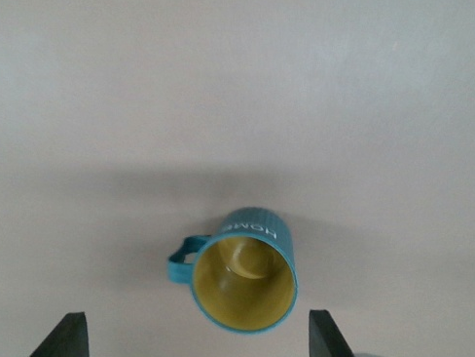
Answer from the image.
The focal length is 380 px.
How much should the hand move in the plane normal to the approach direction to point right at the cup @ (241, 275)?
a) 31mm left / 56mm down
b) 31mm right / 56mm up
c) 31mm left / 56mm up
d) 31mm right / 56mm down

d

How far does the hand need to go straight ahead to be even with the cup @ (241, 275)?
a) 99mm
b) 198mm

b

